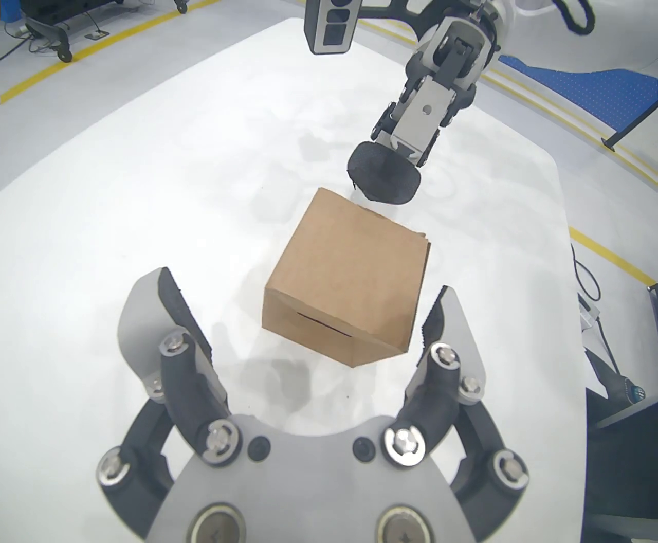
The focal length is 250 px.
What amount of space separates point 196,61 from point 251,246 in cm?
181.8

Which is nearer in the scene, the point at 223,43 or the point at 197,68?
the point at 197,68

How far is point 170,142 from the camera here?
255 mm

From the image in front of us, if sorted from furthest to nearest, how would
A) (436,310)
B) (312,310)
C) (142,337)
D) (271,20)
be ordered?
(271,20), (312,310), (436,310), (142,337)

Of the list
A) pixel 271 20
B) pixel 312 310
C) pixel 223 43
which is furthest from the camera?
pixel 271 20

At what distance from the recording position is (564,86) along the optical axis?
1.893m

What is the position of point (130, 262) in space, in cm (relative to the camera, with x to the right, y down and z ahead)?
(-14.7, -1.1, 19.2)

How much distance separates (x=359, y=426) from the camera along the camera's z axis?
0.204 ft

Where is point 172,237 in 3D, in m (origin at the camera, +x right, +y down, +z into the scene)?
(-0.122, -0.033, 0.210)

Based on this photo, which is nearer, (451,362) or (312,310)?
(451,362)

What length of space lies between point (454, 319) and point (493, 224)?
0.297 metres

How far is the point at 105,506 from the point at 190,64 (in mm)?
1938

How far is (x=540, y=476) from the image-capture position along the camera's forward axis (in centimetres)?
18.8

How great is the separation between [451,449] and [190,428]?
0.208 m

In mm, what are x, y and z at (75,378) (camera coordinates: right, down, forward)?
(-157, 67, 150)

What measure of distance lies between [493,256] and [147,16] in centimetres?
262.3

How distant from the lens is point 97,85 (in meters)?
1.146

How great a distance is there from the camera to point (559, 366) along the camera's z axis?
0.243 metres

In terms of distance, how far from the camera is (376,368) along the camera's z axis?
0.656 ft

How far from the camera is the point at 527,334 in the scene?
25.1 cm

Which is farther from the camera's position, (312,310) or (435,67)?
(435,67)

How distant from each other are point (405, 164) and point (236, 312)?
0.195 meters

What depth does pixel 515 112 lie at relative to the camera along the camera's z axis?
6.525ft
